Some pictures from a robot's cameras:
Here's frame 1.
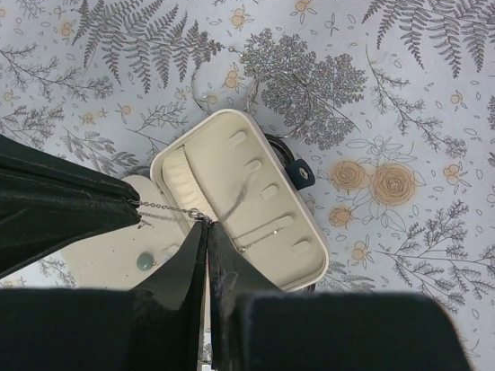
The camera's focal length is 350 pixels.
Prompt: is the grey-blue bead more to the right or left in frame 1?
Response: left

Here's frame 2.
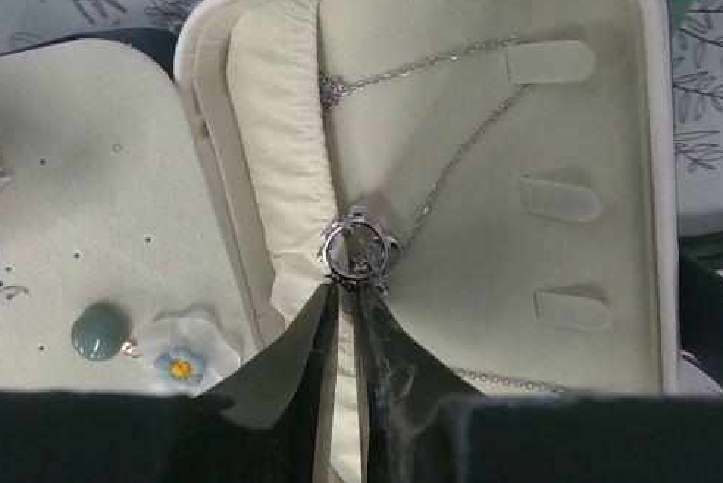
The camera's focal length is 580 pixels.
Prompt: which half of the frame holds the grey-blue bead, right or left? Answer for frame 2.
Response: left

